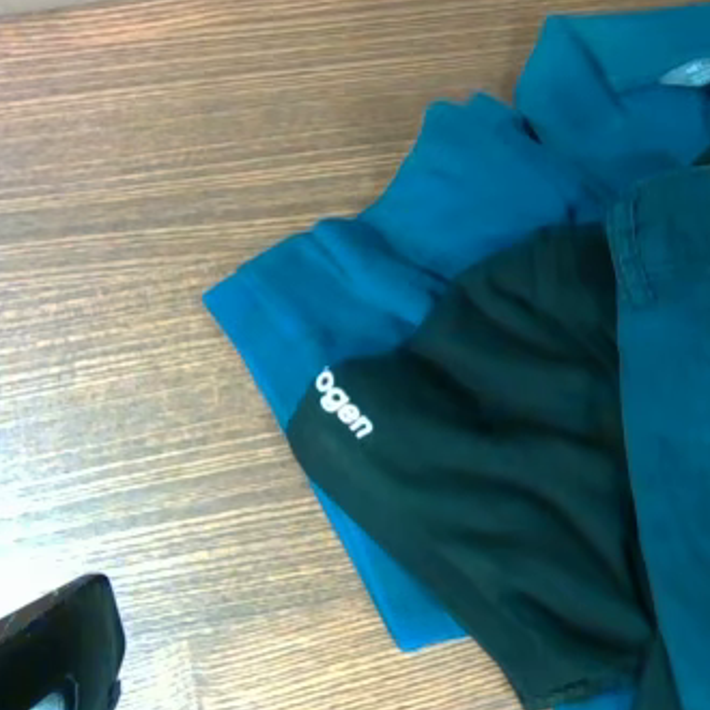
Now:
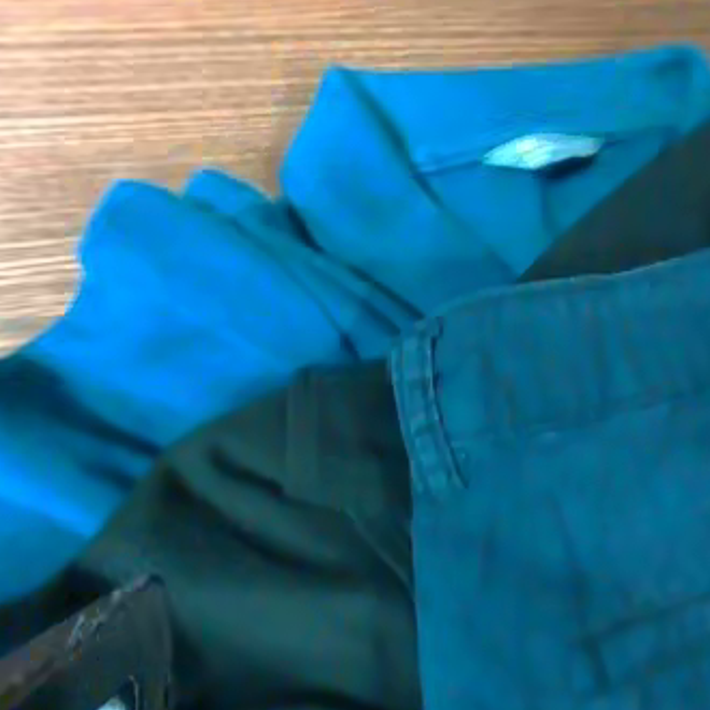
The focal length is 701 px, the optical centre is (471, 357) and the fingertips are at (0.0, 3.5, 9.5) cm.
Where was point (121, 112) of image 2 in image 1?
[406, 55]
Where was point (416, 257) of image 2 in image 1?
[612, 152]
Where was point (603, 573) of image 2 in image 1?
out of view
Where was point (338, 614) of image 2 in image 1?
[564, 383]
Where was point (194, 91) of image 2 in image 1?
[451, 37]
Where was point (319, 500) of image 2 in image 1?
[553, 312]
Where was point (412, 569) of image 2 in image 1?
[616, 351]
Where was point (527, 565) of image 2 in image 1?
[694, 352]
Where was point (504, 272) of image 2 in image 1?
[676, 164]
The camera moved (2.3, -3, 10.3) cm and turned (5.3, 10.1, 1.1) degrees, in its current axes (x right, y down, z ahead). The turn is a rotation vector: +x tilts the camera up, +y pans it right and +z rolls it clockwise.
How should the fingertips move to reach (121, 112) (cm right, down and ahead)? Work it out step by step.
Match in image 1: (406, 55)
Lens distortion: small
With the camera's turn undone = (406, 55) rotated by (-5.3, -10.1, -1.1) degrees = (277, 123)
Shift in x = 277 - 121 = 156 px
Pixels from centre = 277 - 471 = -194 px
Depth = (focal length · move right - pixels from centre · move ahead) / shift = (701 · 2.3 - (-194) · 10.3) / 156 = (1612.3 - (-1998.2)) / 156 = 3610.5 / 156 = 23.1 cm
Right of the camera ≈ -11.7 cm
Down from the camera ≈ -8.1 cm
Offset = (right, down, depth) - fingertips = (-11.7, -8.1, 23.1) - (0.0, 3.5, 9.5) = (-11.7, -11.6, 13.6) cm
Between the fingers? no
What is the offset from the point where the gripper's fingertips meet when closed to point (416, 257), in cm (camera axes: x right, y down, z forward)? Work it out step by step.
Match in image 1: (612, 152)
Lens distortion: small
With the camera's turn undone = (612, 152) rotated by (-5.3, -10.1, -1.1) degrees = (482, 223)
Shift in x = 482 - 416 = 66 px
Pixels from centre = 482 - 471 = 11 px
Depth = (focal length · move right - pixels from centre · move ahead) / shift = (701 · 2.3 - 11 · 10.3) / 66 = (1612.3 - 113.3) / 66 = 1499 / 66 = 22.7 cm
Right of the camera = (x - centre x) · depth / focal length = (416 - 471) · 22.7 / 701 = -1.8 cm
Down from the camera = (y - centre y) · depth / focal length = (257 - 357) · 22.7 / 701 = -3.2 cm
Offset = (right, down, depth) - fingertips = (-1.8, -3.2, 22.7) - (0.0, 3.5, 9.5) = (-1.8, -6.7, 13.2) cm
Between the fingers? no
